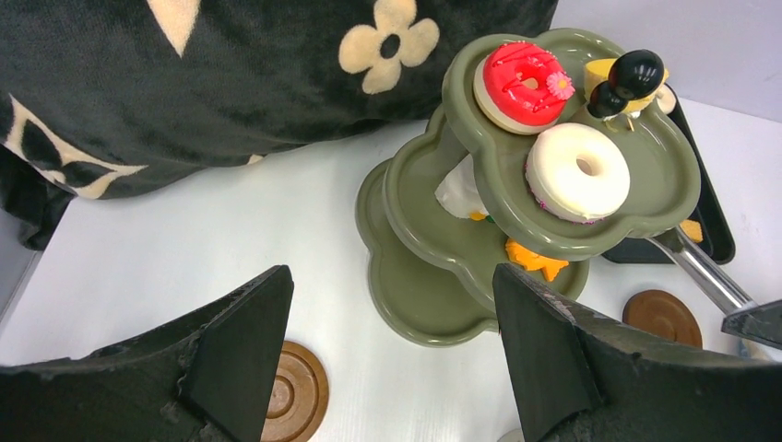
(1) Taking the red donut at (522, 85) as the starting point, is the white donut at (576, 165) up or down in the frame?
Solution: Down
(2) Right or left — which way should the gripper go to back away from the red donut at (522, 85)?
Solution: Left
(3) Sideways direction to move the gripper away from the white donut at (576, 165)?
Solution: Left
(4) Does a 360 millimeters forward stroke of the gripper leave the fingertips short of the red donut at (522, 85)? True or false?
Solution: False
